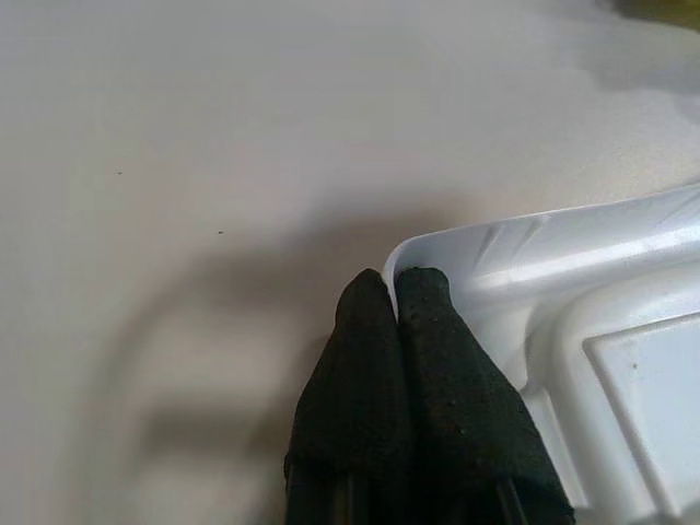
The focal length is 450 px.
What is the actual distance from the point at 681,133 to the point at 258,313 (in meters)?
0.14

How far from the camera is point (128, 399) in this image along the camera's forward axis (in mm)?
104

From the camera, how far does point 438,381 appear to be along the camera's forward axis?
0.06 metres

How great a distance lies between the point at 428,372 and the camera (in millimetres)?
62

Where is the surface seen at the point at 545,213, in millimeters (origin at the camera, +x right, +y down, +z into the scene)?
(50, -13, 114)

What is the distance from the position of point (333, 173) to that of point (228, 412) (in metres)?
0.07

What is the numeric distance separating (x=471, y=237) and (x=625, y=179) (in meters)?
0.07

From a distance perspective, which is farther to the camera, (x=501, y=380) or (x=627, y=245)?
(x=627, y=245)

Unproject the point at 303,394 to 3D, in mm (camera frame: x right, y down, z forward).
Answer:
(-7, 19, 63)

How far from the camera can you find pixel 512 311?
4.38 inches

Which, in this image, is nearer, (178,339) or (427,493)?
(427,493)

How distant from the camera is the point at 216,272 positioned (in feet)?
0.39

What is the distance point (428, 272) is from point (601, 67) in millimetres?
126

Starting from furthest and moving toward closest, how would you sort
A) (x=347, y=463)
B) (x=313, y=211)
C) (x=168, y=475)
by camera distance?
(x=313, y=211)
(x=168, y=475)
(x=347, y=463)

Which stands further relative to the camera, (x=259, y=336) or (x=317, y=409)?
(x=259, y=336)

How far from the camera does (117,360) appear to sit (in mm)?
108

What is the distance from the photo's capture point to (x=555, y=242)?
0.368ft

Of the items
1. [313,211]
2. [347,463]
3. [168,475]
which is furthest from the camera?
[313,211]

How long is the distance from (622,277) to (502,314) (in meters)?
0.03

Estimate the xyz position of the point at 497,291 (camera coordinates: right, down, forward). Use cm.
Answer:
(3.8, 0.8, 11.5)

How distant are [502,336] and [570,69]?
110 mm

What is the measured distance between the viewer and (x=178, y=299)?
4.53 inches

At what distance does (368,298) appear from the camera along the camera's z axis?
0.246 feet
